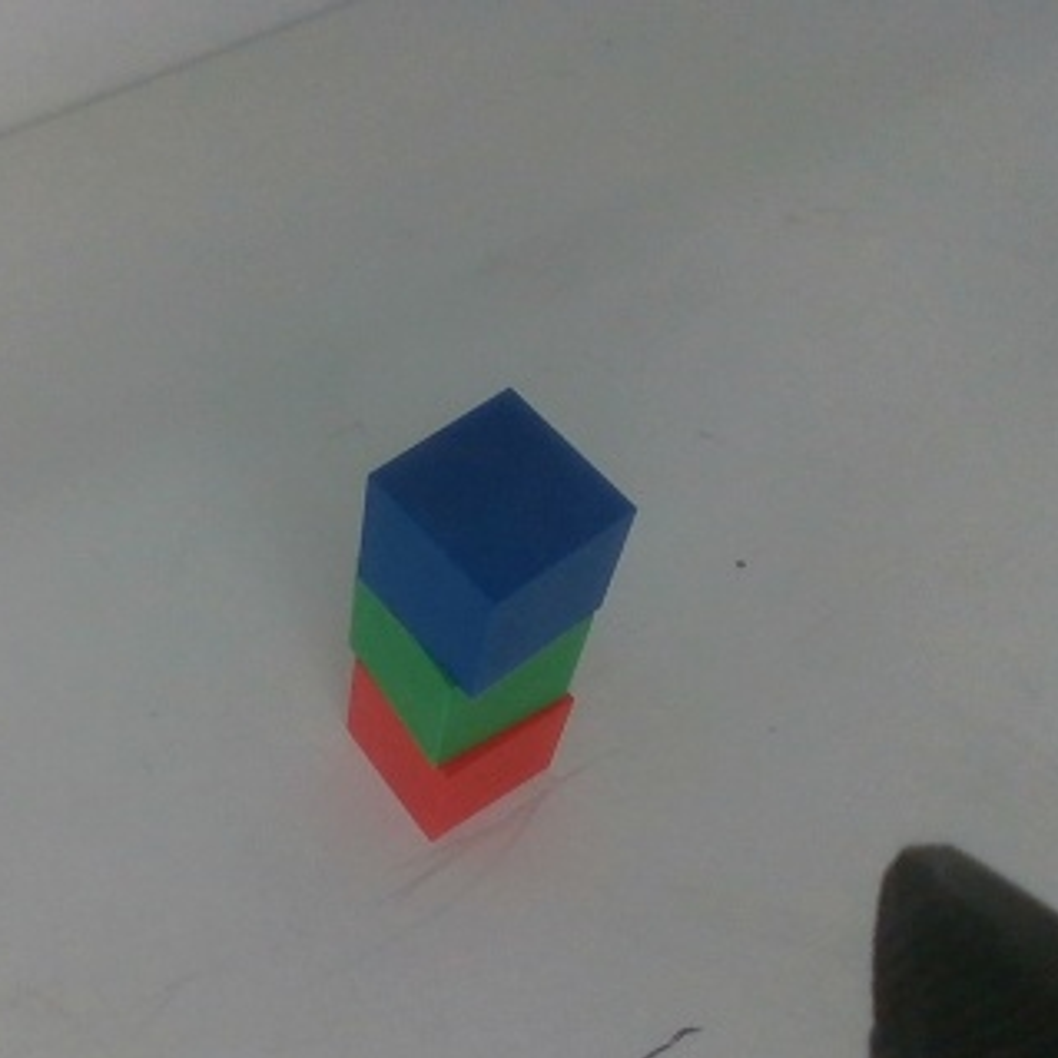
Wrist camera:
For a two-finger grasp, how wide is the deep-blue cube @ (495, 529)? Around 6cm.
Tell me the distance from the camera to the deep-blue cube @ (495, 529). Around 38cm.
